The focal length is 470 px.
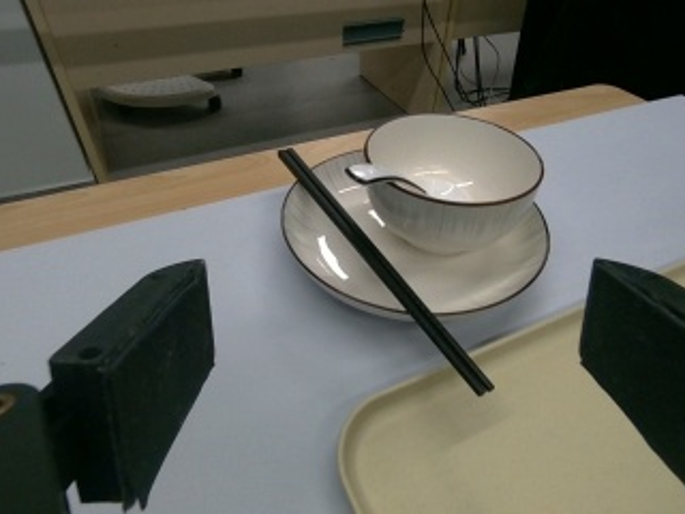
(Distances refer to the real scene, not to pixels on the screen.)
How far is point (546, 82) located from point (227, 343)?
1322 mm

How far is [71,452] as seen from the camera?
0.06 m

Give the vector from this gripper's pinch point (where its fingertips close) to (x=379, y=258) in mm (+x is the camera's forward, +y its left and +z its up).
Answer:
(163, -11, 7)

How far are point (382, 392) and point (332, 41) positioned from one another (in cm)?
139.6

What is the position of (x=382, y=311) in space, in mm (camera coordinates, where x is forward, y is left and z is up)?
(260, -22, -30)

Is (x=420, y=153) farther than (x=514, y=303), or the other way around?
(x=420, y=153)

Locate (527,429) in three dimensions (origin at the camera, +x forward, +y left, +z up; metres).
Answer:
(0.235, -0.095, -0.088)

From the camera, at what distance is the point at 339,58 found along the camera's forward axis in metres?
2.24

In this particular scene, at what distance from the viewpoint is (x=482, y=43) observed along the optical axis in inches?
73.34

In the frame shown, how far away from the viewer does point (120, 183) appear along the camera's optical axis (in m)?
0.43

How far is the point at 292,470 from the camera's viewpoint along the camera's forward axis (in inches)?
8.68

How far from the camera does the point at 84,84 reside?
1.20m

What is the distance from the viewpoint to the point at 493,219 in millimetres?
269

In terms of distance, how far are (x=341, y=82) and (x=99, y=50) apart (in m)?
1.08

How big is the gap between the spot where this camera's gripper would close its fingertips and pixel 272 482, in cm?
14.8

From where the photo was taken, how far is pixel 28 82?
112.0 centimetres

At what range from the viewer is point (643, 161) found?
443 mm

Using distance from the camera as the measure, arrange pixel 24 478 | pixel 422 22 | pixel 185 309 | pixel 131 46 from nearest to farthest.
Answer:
1. pixel 24 478
2. pixel 185 309
3. pixel 131 46
4. pixel 422 22

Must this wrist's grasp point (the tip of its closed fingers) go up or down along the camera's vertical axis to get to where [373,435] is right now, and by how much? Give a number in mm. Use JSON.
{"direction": "down", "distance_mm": 81}

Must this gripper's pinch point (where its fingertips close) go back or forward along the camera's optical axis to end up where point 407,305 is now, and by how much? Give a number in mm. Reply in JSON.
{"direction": "forward", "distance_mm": 138}

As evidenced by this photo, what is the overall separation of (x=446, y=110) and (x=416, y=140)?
5.109 ft

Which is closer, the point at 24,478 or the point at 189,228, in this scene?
the point at 24,478

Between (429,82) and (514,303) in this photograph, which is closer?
(514,303)

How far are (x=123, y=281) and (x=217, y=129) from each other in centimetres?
148.7

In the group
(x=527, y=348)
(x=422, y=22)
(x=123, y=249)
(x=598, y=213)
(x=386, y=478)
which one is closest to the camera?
(x=386, y=478)

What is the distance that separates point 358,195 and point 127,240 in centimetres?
17.5

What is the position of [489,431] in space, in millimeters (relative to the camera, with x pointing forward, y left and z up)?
(234, -74, -88)
